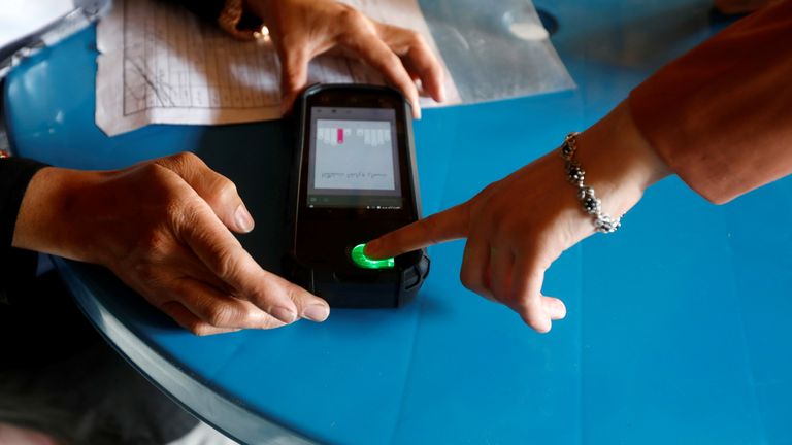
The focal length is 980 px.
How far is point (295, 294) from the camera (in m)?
0.650
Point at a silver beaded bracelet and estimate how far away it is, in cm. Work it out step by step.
Location: (584, 189)
Opposite edges: (564, 139), (607, 232)
Size in the image = sqrt((607 - 564)^2 + (232 - 139)^2) = 102 px
Physical size: about 6.3 cm
Depth = focal length * physical size / size in the image = 980 * 6.3 / 102 = 60.5 cm
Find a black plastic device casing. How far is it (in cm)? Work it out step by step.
Location: (361, 278)
Opposite edges: (326, 84), (367, 307)
Size in the image = sqrt((367 - 326)^2 + (307 - 84)^2) = 227 px
Physical size: about 15.3 cm
Depth = focal length * physical size / size in the image = 980 * 15.3 / 227 = 66.1 cm
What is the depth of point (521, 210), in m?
0.608
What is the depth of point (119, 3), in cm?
92.1
